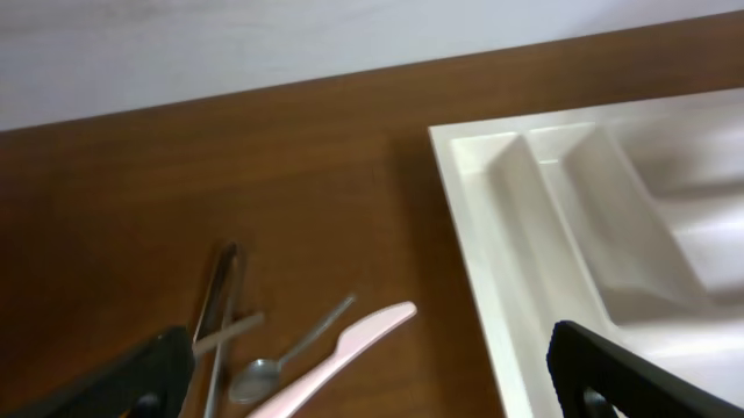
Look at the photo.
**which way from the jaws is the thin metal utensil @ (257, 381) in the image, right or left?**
Left

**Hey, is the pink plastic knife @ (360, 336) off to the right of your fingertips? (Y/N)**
N

